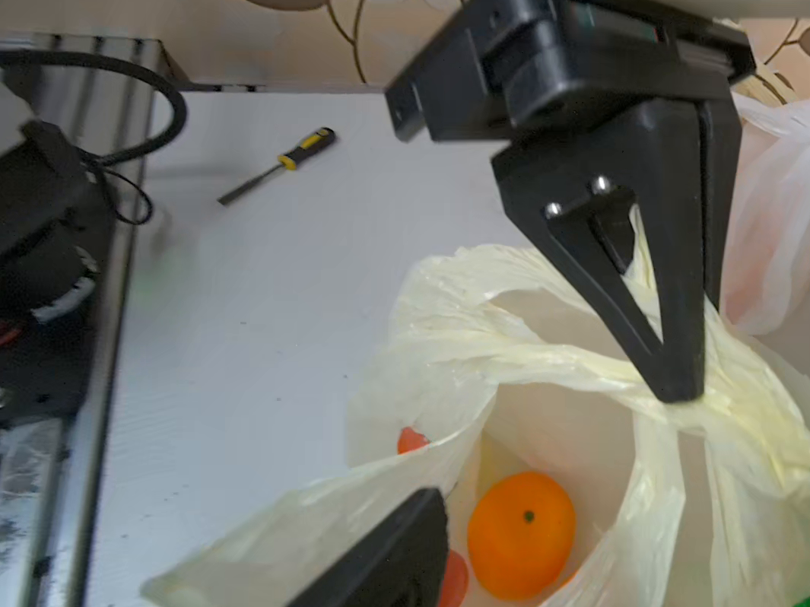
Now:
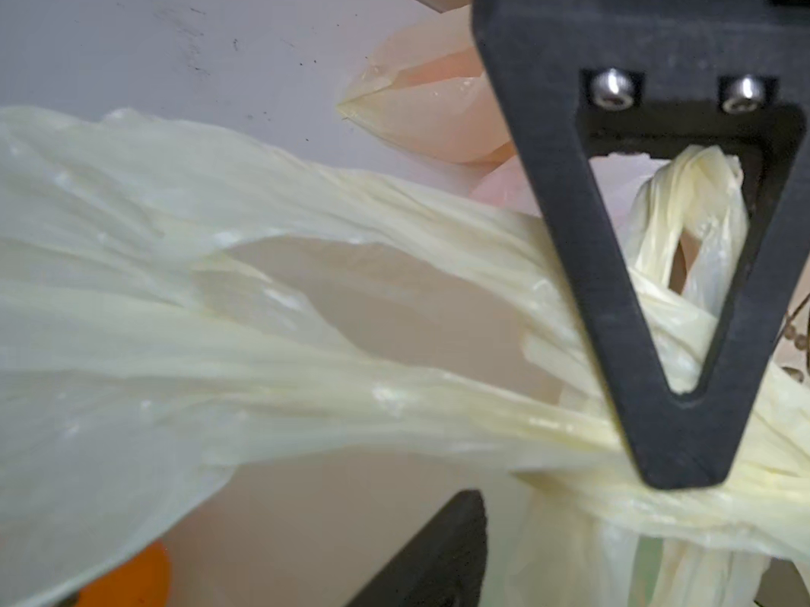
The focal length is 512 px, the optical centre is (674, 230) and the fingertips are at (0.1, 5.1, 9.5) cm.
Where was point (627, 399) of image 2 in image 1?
[630, 354]
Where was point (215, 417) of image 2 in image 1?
[491, 368]
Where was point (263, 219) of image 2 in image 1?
[501, 284]
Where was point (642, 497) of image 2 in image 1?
[657, 406]
